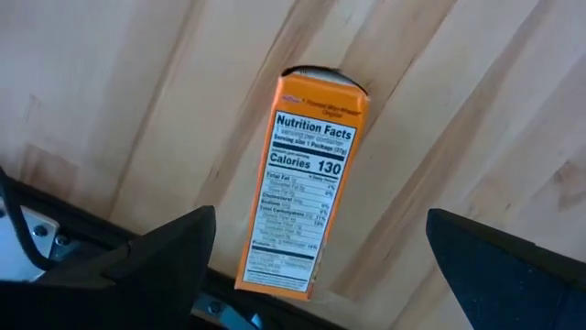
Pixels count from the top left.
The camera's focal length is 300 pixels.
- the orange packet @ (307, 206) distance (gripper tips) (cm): 3.6
